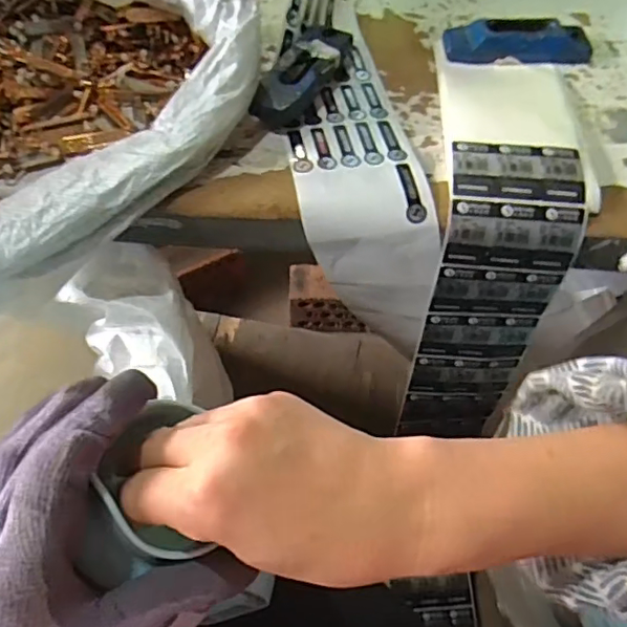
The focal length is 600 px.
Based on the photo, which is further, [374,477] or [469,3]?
[469,3]

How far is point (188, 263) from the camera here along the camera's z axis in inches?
46.55

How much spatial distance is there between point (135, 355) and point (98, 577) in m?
0.29

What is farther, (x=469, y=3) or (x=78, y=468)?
(x=469, y=3)

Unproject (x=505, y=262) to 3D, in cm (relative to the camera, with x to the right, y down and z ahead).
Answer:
(15.2, -4.0, 47.4)

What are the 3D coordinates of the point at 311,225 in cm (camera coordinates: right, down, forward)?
(-0.1, -6.7, 46.0)

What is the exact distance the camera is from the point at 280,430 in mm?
212

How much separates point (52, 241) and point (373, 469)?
319 millimetres

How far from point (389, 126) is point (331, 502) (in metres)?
0.38

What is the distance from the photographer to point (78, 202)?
43.0 cm

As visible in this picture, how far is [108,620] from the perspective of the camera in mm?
214

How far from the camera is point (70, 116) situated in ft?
1.59

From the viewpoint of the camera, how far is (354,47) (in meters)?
0.57

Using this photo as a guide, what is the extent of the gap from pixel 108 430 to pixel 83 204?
0.848ft

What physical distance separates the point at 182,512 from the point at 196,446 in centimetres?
2.4

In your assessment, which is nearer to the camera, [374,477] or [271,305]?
[374,477]

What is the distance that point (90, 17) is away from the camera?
53.7cm

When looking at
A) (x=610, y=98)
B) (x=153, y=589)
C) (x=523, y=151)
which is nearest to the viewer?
(x=153, y=589)

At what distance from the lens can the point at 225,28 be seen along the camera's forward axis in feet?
1.54

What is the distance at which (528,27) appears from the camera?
1.829 ft

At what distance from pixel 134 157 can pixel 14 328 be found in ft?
0.92

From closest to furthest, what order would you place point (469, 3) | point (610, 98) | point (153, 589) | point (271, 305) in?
point (153, 589) → point (610, 98) → point (469, 3) → point (271, 305)

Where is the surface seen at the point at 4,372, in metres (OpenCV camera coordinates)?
(-0.313, 0.060, 0.607)
